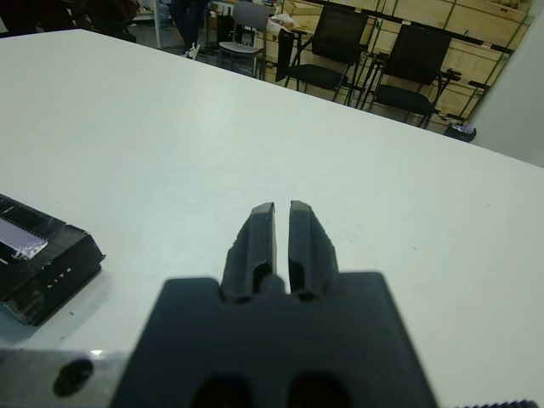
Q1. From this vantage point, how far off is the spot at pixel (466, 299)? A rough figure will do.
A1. The distance from the camera to the spot at pixel (466, 299) is 22 cm.

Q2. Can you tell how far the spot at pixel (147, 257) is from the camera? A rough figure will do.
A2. The estimated depth of the spot at pixel (147, 257) from the camera is 19 cm.

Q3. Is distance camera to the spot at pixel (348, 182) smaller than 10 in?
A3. no

